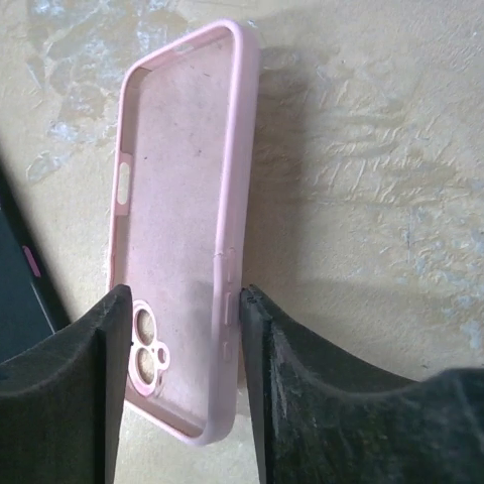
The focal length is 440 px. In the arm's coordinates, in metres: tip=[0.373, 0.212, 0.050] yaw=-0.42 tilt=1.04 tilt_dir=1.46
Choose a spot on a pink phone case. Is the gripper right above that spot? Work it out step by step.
Pink phone case: at (190, 86)
Spot straight below the gripper: (203, 292)
Offset right in the image ≈ -0.005 m
Offset up in the image ≈ 0.079 m
Image right, in the arm's axes = (cos(yaw), sin(yaw)) = (cos(-0.42), sin(-0.42)) = (0.913, -0.408)
Image up, in the arm's axes = (-sin(yaw), cos(yaw)) = (0.408, 0.913)
Move = offset right · image right + offset up · image up = -0.005 · (0.913, -0.408) + 0.079 · (0.408, 0.913) = (0.028, 0.074) m
Target = tip + move = (0.373, 0.212) + (0.028, 0.074) = (0.401, 0.286) m
Distance to move = √(0.028² + 0.074²) = 0.079 m
Lined up (within 0.02 m)? 0.079 ≥ 0.02, so no
